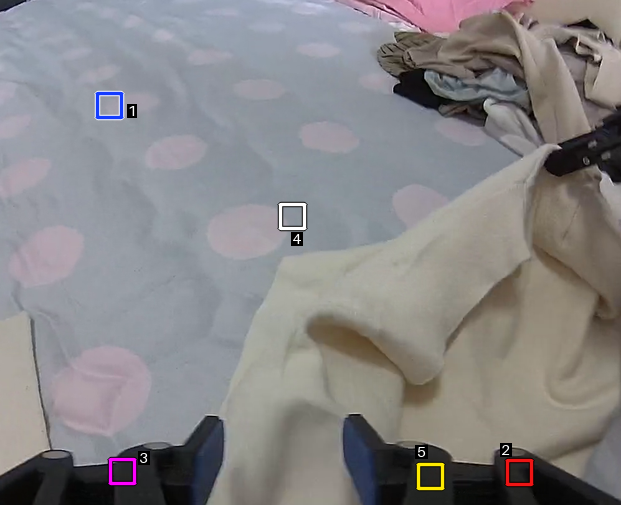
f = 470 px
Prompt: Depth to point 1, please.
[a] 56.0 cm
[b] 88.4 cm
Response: a

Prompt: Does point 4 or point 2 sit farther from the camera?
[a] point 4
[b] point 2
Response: a

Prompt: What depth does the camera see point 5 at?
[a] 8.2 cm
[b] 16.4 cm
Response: a

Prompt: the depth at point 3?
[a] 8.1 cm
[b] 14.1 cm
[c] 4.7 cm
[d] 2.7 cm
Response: a

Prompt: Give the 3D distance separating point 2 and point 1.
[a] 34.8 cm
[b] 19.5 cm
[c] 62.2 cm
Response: c

